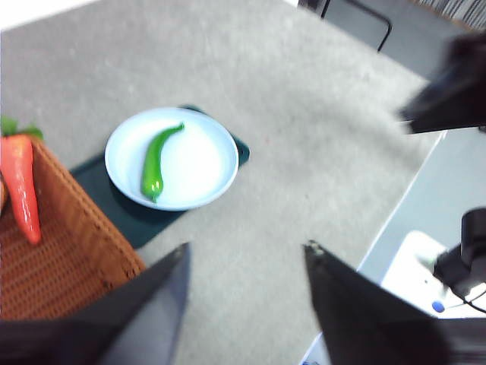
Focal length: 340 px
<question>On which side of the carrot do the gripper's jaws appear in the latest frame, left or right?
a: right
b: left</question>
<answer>a</answer>
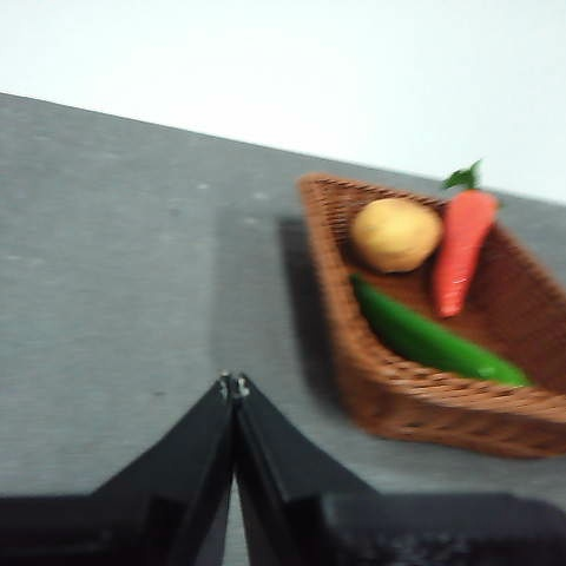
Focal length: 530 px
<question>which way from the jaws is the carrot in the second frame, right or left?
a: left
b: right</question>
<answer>b</answer>
